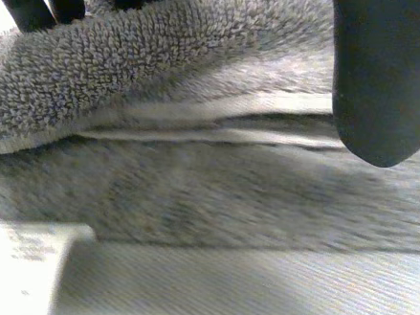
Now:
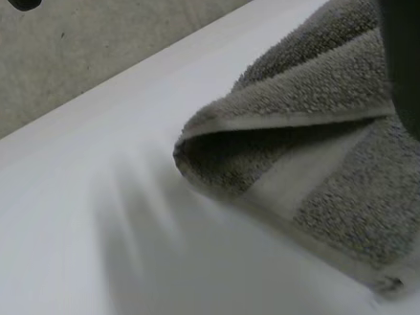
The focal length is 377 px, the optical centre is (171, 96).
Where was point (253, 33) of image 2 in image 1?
out of view
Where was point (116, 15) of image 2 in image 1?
out of view
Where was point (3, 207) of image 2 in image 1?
out of view
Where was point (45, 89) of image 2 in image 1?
out of view
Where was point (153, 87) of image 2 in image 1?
out of view
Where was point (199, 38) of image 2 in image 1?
out of view
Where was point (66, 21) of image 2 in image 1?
out of view
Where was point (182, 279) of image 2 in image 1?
out of view
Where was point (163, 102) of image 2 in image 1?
out of view
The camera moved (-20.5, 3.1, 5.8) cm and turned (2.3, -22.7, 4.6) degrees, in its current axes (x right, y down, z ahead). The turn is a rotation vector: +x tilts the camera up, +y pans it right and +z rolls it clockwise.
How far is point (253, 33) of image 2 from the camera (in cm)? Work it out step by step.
Match in image 1: out of view, so can't triangulate
Estimated depth ~ 50.3 cm
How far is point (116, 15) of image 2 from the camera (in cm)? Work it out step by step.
Match in image 1: out of view, so can't triangulate
Estimated depth ~ 61.2 cm
